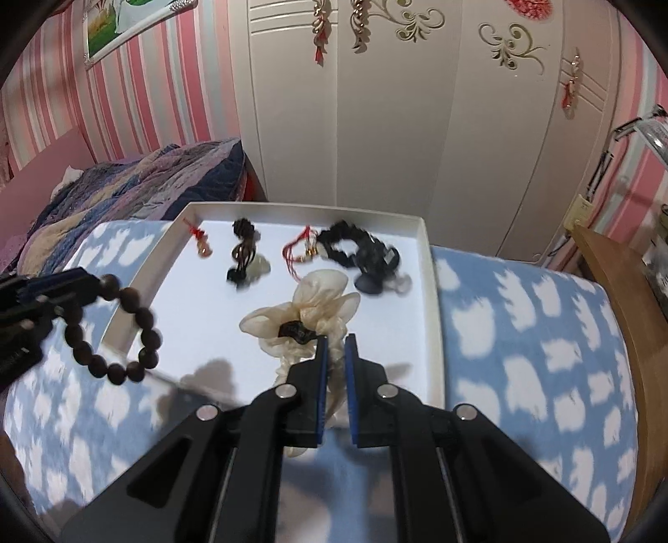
Prompt: Tell me if the spot at (201, 160) is farther away than the spot at (188, 239).
Response: Yep

Prompt: Tell me if the spot at (458, 454) is farther away than the spot at (383, 120).
Response: Nope

Prompt: Tell me if the spot at (443, 91) is farther away than the spot at (505, 257).
Response: Nope

Prompt: Please report the distance between the lens and the spot at (201, 112).
Response: Approximately 1.310 m.

Prompt: Estimate, in the real 3D scene, the distance from the spot at (443, 91) to the spot at (458, 454).
Response: roughly 0.946 m

